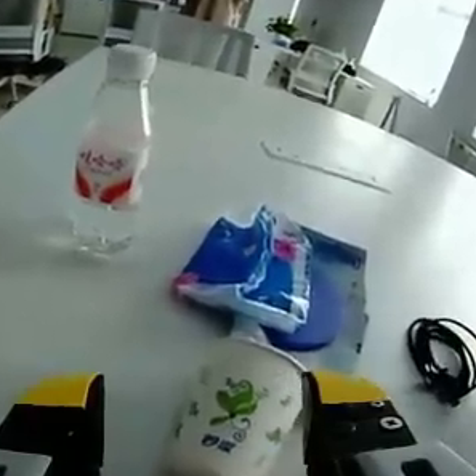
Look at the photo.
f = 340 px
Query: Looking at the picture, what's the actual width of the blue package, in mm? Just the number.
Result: 103
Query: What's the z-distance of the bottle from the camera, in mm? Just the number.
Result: 214
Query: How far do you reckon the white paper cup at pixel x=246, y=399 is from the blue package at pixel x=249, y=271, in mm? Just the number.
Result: 126
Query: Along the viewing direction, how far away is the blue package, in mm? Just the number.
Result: 271
